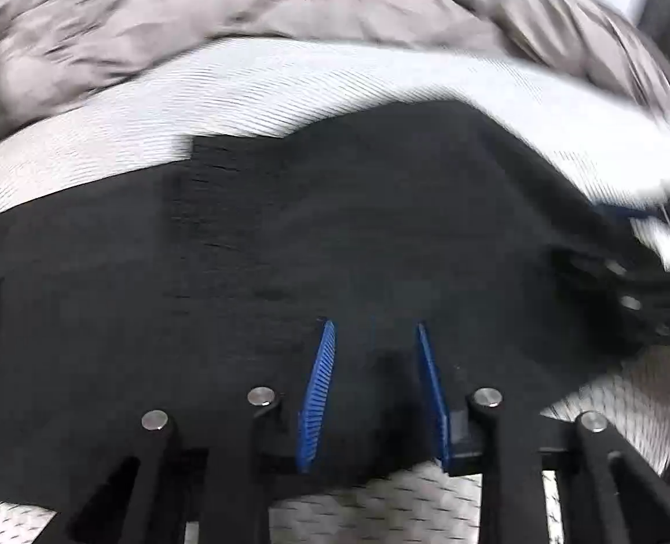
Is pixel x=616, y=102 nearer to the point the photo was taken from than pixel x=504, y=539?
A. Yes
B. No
B. No
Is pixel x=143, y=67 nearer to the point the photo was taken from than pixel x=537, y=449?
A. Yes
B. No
B. No
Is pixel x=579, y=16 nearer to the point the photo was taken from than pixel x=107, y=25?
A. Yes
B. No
B. No
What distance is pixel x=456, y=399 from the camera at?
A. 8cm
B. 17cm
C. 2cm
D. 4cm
A. 8cm
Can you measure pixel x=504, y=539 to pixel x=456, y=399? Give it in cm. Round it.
4cm
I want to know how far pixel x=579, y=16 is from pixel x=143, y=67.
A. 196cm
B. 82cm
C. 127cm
B. 82cm
